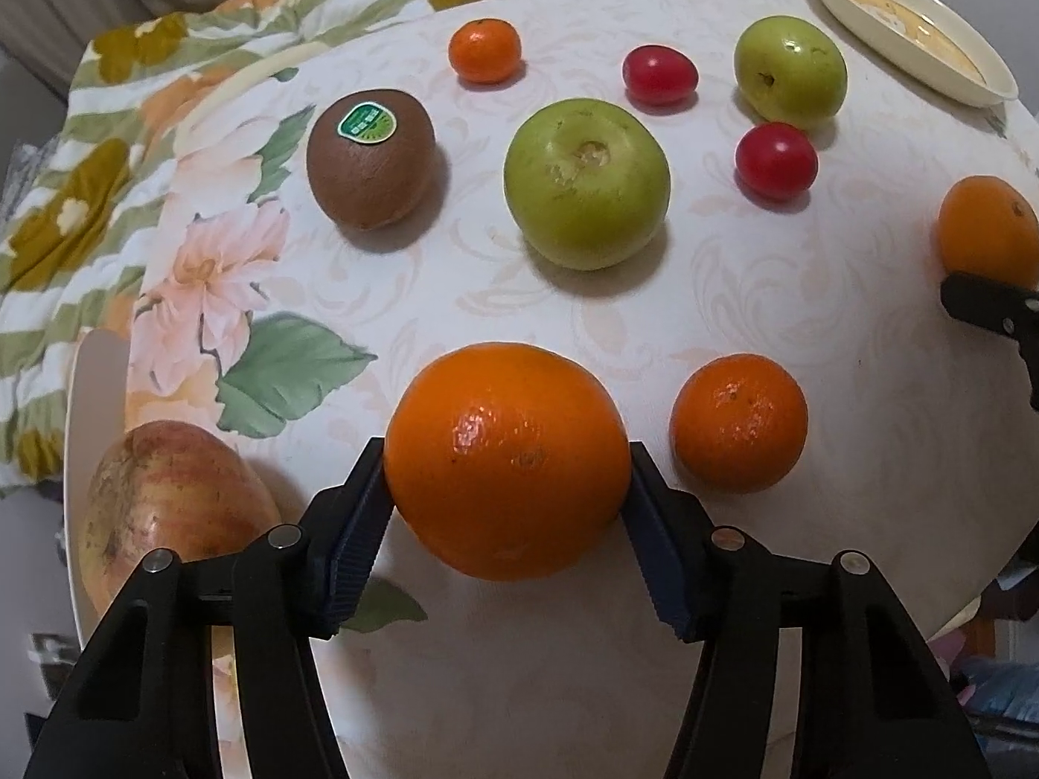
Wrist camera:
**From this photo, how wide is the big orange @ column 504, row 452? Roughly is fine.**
My estimate is 5 cm.

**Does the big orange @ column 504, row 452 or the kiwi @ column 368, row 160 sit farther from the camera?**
I think the kiwi.

